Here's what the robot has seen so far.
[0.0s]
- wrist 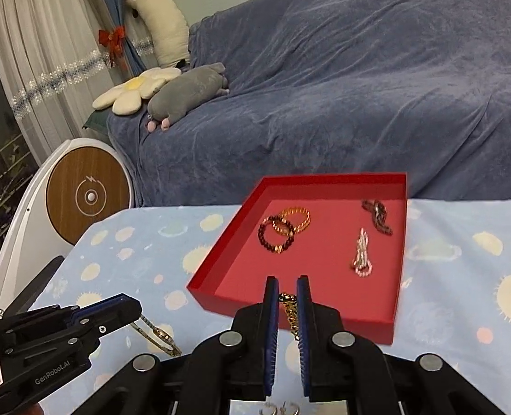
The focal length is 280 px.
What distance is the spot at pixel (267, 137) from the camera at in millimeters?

approx. 933 mm

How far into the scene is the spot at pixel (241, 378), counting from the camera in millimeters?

approx. 66 mm

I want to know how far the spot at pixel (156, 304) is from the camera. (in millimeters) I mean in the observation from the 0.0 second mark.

approx. 392 mm

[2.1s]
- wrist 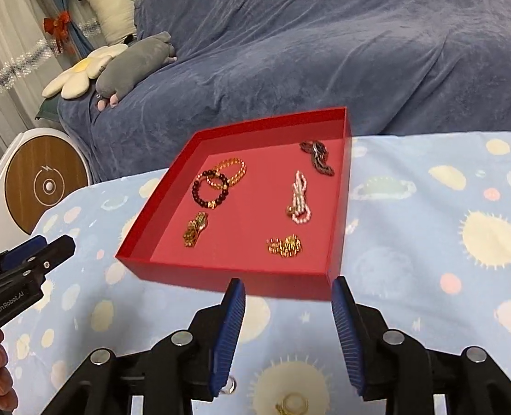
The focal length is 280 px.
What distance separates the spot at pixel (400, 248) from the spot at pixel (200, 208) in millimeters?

approx. 255 mm

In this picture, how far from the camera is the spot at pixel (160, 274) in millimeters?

approx. 284 mm

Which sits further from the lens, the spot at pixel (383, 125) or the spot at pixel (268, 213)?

the spot at pixel (383, 125)

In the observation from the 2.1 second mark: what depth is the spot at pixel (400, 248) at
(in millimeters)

approx. 231 mm

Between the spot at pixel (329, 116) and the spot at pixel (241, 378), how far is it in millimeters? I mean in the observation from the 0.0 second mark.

approx. 848 mm

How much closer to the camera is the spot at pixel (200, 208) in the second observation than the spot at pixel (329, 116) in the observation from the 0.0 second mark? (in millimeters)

438 mm

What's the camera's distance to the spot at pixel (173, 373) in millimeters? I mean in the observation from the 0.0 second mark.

approx. 69 mm

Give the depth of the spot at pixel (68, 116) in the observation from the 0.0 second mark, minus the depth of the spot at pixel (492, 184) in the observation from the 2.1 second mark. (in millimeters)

1088 mm

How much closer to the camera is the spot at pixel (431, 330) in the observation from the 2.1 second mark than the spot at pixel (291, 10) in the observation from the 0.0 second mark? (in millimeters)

994 mm

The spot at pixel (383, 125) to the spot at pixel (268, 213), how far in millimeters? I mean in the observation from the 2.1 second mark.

approx. 569 mm

